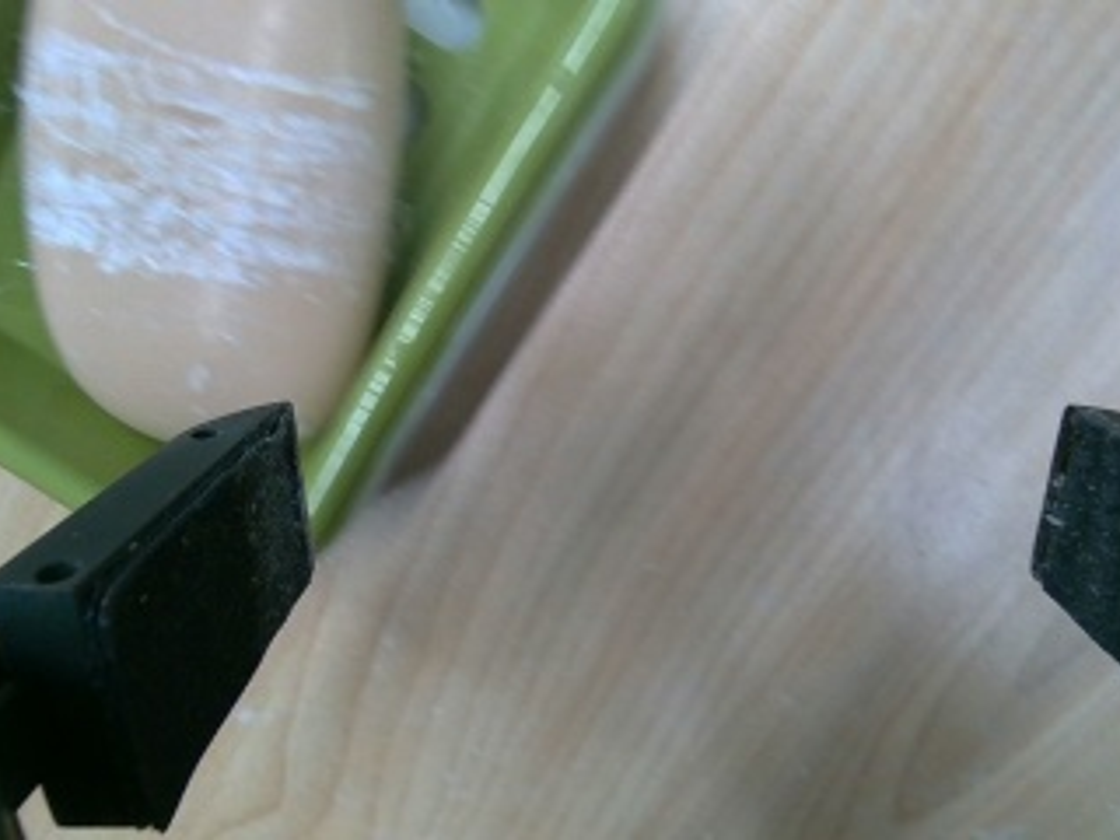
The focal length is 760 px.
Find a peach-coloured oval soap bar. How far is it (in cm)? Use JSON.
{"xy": [211, 124], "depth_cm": 10.3}
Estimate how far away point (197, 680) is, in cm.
6.9
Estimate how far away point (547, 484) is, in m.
0.15
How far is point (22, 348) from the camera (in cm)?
13.2
